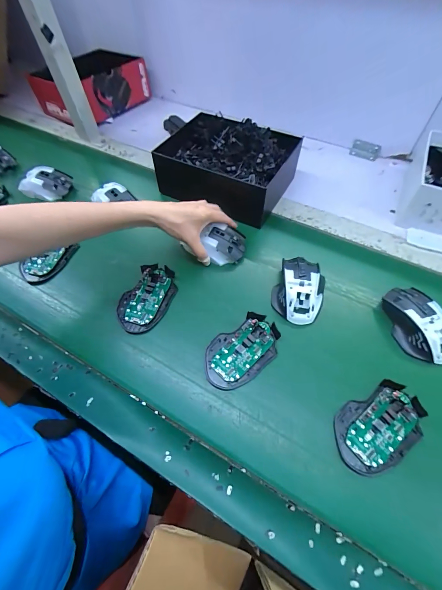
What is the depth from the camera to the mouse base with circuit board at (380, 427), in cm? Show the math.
Opposite edges: (339, 454), (420, 403)
Actual span across the line of sight ~ 11.6 cm
Span in pixels = sqrt((420 - 339)**2 + (454 - 403)**2) = 96 px
Focal length ~ 280 px
Depth = focal length * actual span / span in pixels = 280 * 11.6 / 96 = 33.8 cm
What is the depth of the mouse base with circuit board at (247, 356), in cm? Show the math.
Opposite edges: (207, 378), (275, 325)
Actual span across the line of sight ~ 11.9 cm
Span in pixels = sqrt((275 - 207)**2 + (378 - 325)**2) = 86 px
Depth = focal length * actual span / span in pixels = 280 * 11.9 / 86 = 38.7 cm
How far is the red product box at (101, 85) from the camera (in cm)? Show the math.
Opposite edges: (38, 103), (145, 65)
Actual span across the line of sight ~ 32.6 cm
Span in pixels = sqrt((145 - 38)**2 + (103 - 65)**2) = 114 px
Depth = focal length * actual span / span in pixels = 280 * 32.6 / 114 = 80.1 cm
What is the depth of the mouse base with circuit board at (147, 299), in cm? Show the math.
Opposite edges: (168, 267), (125, 331)
Actual span across the line of sight ~ 12.1 cm
Span in pixels = sqrt((168 - 125)**2 + (331 - 267)**2) = 77 px
Depth = focal length * actual span / span in pixels = 280 * 12.1 / 77 = 44.0 cm
